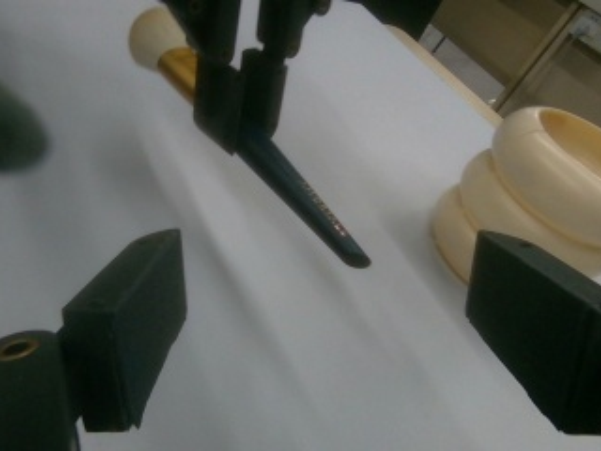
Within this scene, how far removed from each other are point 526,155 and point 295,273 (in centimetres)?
14.0

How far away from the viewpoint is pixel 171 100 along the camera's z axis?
0.293 m

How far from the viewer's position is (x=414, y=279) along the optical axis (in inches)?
10.24

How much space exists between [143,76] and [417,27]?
1.061m

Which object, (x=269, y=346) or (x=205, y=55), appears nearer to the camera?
(x=205, y=55)

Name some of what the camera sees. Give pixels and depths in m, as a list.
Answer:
- holder (568, 188): 0.210 m
- brush (305, 198): 0.181 m

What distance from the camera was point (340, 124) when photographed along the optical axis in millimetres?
354

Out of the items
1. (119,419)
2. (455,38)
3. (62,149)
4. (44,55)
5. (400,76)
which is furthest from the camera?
(455,38)

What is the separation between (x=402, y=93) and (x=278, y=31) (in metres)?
0.300

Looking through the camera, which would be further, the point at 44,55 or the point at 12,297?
the point at 44,55

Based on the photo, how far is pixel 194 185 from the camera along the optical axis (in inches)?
9.73

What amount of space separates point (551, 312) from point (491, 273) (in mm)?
18

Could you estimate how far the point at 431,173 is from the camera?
35.3cm

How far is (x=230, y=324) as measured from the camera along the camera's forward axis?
0.195 m

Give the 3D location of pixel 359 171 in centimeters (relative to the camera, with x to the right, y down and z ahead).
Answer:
(4.5, -4.1, 31.7)

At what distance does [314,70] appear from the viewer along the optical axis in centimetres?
40.5

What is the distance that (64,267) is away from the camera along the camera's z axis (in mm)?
184

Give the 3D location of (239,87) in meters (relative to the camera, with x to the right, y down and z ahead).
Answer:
(-0.025, -0.057, 0.169)
